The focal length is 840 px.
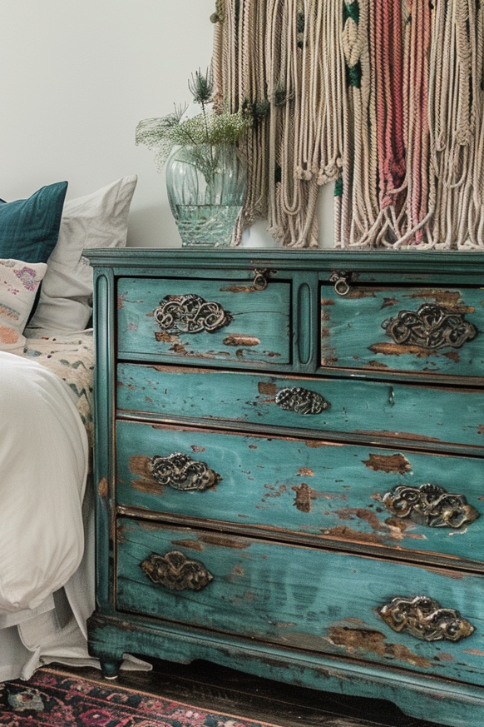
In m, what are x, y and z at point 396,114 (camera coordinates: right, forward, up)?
(0.38, 2.03, 0.61)

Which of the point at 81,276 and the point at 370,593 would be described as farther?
the point at 81,276

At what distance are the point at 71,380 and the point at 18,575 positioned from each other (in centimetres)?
48

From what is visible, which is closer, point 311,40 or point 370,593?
point 370,593

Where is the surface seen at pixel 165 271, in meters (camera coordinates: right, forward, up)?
(-0.16, 1.72, 0.19)

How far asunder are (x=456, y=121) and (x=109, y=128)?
0.98 m

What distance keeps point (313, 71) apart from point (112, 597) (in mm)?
1341

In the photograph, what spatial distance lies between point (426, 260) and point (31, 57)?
60.8 inches

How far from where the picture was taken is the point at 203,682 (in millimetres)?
1884

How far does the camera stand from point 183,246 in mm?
1868

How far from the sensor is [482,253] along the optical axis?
145 centimetres

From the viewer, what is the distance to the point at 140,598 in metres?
1.84

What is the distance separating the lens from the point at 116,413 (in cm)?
181

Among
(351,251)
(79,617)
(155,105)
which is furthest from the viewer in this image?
(155,105)

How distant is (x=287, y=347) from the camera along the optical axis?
164cm

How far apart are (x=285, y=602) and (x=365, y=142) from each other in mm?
1088

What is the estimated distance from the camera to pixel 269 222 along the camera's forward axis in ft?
7.15

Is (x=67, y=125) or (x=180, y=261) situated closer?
(x=180, y=261)

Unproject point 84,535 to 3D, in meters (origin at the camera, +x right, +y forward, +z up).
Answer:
(-0.34, 1.86, -0.37)

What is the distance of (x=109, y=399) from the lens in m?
1.80

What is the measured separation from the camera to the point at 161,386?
176 centimetres

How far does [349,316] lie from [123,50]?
3.95 ft

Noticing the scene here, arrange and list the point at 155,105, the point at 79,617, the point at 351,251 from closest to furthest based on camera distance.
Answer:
the point at 351,251 < the point at 79,617 < the point at 155,105
